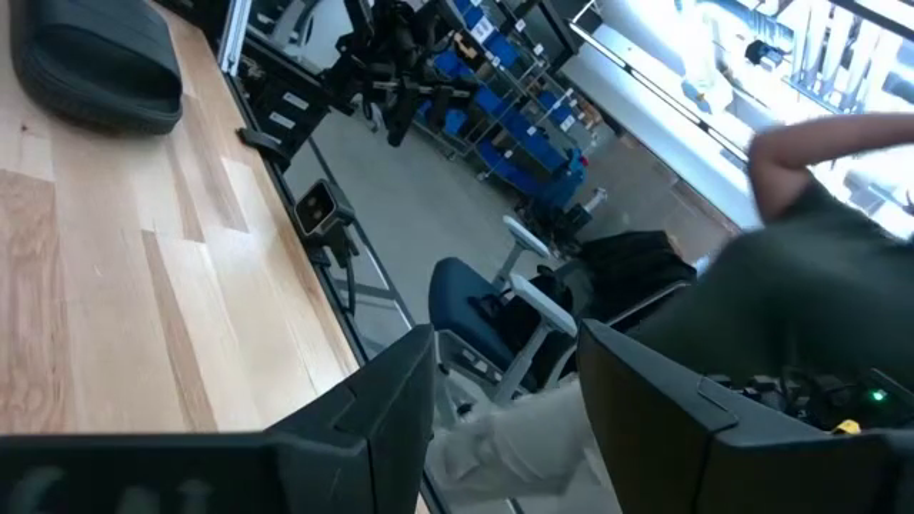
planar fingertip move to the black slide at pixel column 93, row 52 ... left: 27 cm, then up: 8 cm
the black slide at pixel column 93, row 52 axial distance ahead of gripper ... 25 cm
